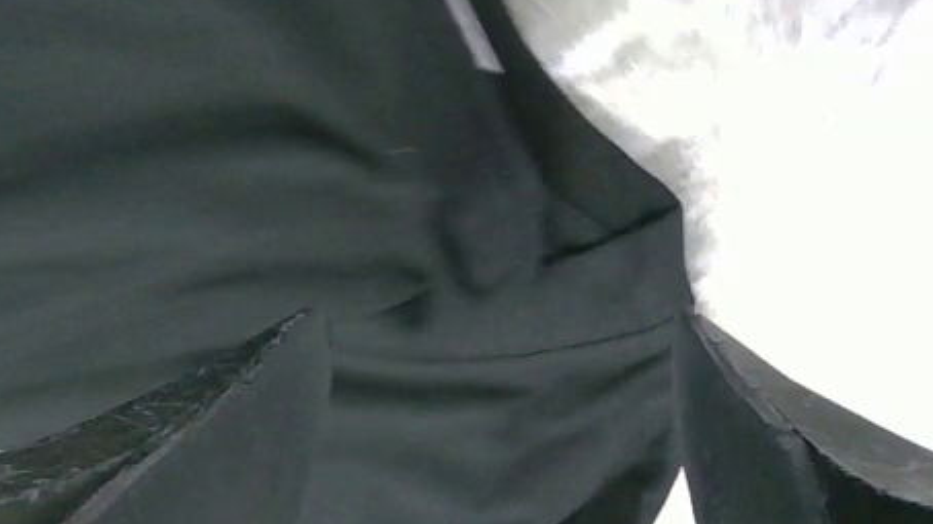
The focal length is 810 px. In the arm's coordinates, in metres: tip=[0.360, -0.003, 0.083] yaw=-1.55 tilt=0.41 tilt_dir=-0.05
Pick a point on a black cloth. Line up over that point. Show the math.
Black cloth: at (173, 105)
Where the gripper would land: (500, 189)
Error right in the image ≈ -0.078 m
Error up in the image ≈ 0.024 m
Image right, in the arm's axes = (cos(yaw), sin(yaw)) = (cos(-1.55), sin(-1.55)) = (0.021, -1.000)
Image up, in the arm's axes = (-sin(yaw), cos(yaw)) = (1.000, 0.021)
Move = error right × image right + error up × image up = -0.078 × (0.021, -1.000) + 0.024 × (1.000, 0.021) = (0.022, 0.079) m
Goal = tip + move = (0.360, -0.003) + (0.022, 0.079) = (0.382, 0.076) m
Distance to move = √(0.022² + 0.079²) = 0.082 m
Lined up before moving (within 0.02 m)? 0.082 ≥ 0.02, so no
